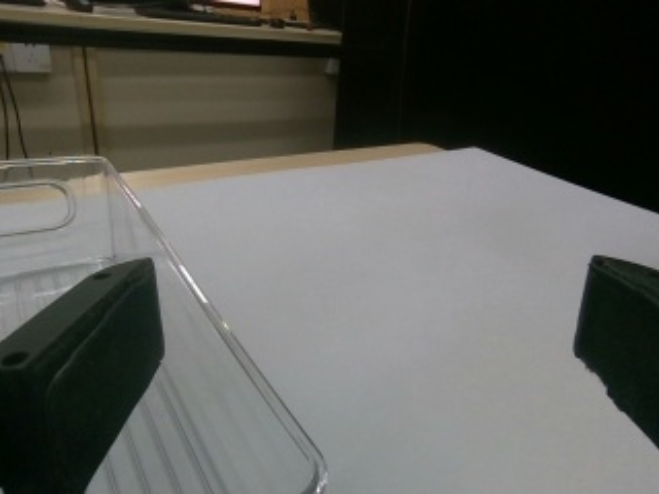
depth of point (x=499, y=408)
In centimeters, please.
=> roughly 23.5 centimetres
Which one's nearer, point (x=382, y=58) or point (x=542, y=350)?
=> point (x=542, y=350)
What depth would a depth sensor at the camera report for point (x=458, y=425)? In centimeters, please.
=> roughly 22.3 centimetres
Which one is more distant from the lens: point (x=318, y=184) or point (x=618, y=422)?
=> point (x=318, y=184)
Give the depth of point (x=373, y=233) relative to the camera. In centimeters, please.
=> roughly 39.5 centimetres
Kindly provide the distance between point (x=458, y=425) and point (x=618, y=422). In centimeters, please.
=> roughly 9.0 centimetres
